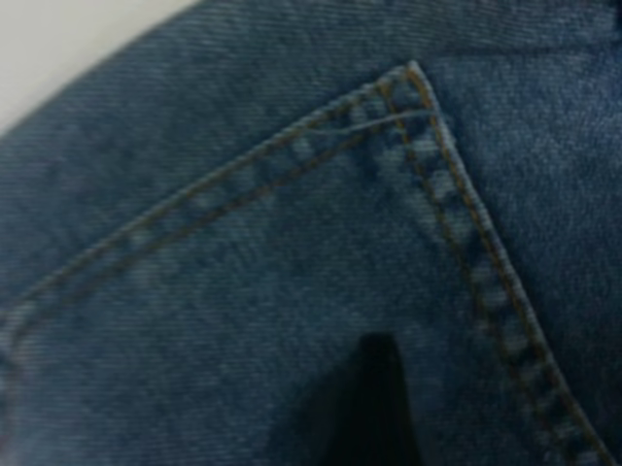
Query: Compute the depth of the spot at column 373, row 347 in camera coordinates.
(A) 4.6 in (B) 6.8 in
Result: (A)
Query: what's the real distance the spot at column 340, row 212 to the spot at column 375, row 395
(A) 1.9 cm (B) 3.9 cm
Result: (B)
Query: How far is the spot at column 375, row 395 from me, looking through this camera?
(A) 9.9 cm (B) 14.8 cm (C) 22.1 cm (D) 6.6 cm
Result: (A)
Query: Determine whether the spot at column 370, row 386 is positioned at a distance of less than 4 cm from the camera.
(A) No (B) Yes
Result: (A)
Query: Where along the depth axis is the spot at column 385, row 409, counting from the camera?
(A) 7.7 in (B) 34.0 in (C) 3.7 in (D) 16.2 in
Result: (C)
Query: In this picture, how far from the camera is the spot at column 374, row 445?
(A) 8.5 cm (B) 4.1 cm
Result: (A)
